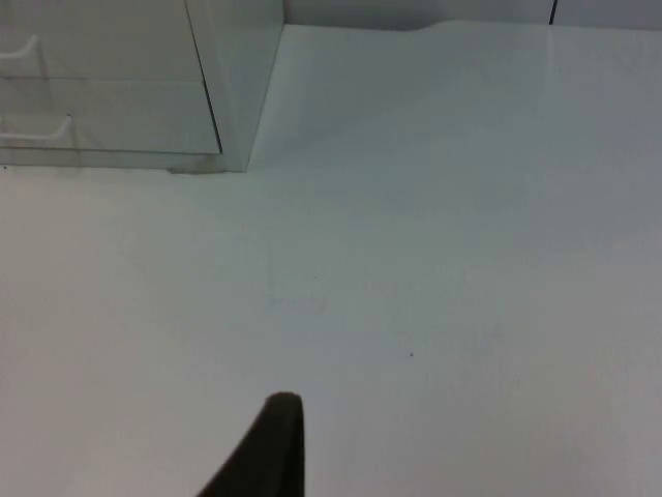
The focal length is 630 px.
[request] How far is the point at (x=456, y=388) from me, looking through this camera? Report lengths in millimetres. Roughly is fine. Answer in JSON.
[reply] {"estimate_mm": 430}
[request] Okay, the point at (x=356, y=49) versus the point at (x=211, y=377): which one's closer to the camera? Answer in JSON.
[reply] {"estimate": "point at (x=211, y=377)"}
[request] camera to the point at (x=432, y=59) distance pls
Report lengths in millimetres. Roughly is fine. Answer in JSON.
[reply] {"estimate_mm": 676}
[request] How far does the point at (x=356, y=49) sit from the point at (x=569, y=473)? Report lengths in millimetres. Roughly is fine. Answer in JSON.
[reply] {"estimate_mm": 491}
